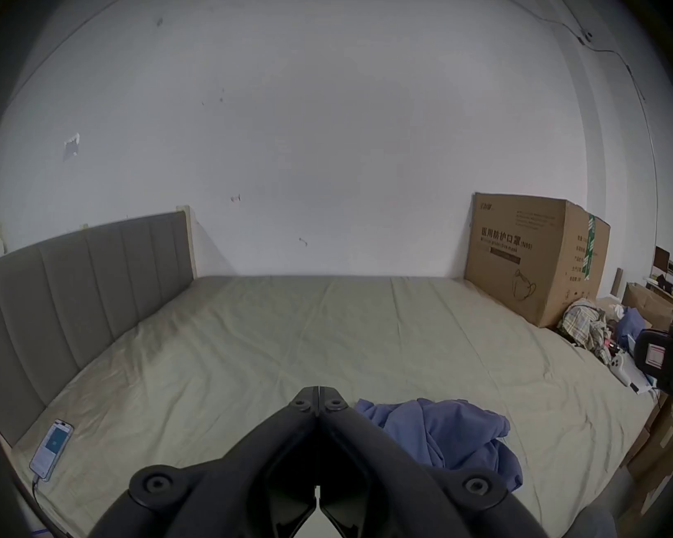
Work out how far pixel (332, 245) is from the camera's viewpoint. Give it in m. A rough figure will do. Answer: The depth is 1.16m.
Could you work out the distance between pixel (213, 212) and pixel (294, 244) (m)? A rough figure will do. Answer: Roughly 0.45m in a straight line.
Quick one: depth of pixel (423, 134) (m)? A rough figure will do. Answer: 1.03m from the camera.
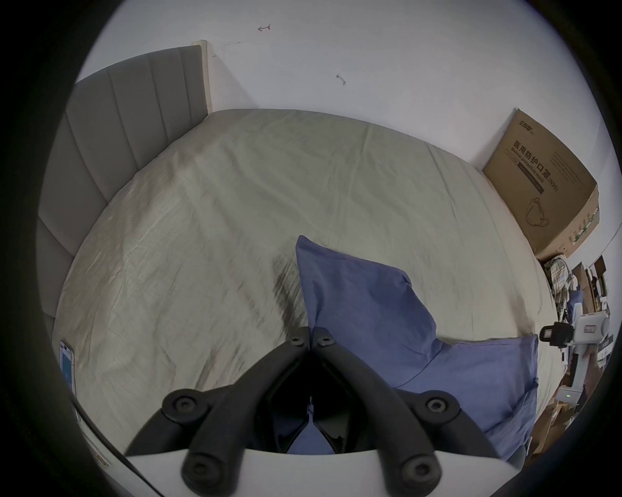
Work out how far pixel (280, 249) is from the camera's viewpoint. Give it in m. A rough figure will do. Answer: The depth is 0.25m.
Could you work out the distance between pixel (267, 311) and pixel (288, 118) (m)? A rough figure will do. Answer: Roughly 0.66m in a straight line.
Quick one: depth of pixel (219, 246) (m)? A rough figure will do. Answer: 0.24m from the camera.
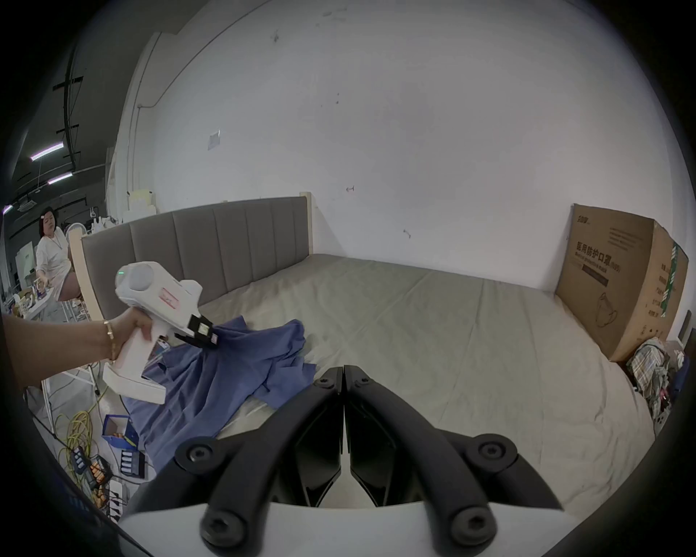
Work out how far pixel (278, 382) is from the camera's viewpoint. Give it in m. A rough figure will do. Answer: The depth is 0.38m.
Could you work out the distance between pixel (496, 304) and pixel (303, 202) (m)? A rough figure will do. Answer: Roughly 1.12m in a straight line.
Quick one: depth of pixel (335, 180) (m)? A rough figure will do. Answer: 1.13m from the camera.
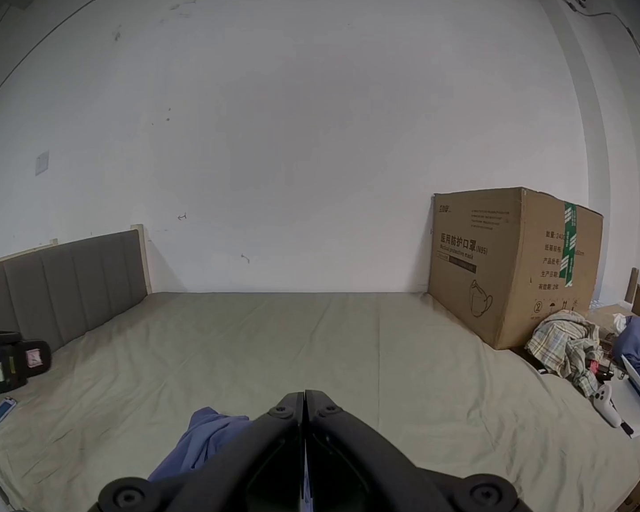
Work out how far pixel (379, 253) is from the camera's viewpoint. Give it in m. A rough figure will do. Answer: The depth is 1.22m.
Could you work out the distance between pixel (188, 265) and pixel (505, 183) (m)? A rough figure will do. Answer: Roughly 1.78m in a straight line.
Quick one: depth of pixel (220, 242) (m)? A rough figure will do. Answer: 1.19m from the camera.
